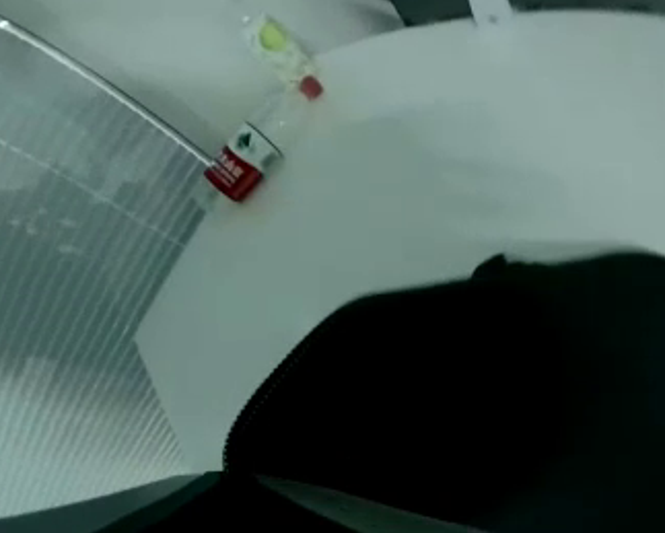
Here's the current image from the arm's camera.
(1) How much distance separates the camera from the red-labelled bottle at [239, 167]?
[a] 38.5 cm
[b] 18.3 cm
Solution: a
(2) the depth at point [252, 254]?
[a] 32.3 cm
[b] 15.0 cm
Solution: a
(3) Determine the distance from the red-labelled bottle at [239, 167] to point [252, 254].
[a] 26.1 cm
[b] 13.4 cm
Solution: b
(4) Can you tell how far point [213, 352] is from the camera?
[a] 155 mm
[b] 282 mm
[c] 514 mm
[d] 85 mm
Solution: b
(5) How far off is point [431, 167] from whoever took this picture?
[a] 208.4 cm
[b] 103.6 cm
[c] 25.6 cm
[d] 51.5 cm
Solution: c
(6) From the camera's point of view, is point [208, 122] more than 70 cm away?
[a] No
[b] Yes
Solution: a
